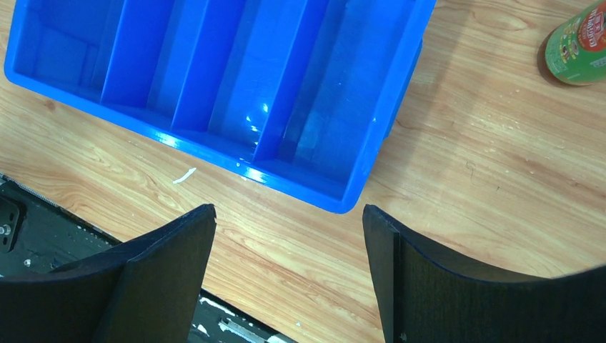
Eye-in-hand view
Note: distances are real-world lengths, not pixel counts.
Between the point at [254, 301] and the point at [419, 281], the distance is 29.1 centimeters.
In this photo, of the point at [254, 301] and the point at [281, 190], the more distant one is the point at [254, 301].
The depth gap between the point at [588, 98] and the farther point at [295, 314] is 7.3 centimeters.
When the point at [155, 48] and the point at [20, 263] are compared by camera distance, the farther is the point at [20, 263].
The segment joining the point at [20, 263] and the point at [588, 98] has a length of 65.5 centimeters.
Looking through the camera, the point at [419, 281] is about 7.8 centimeters away.
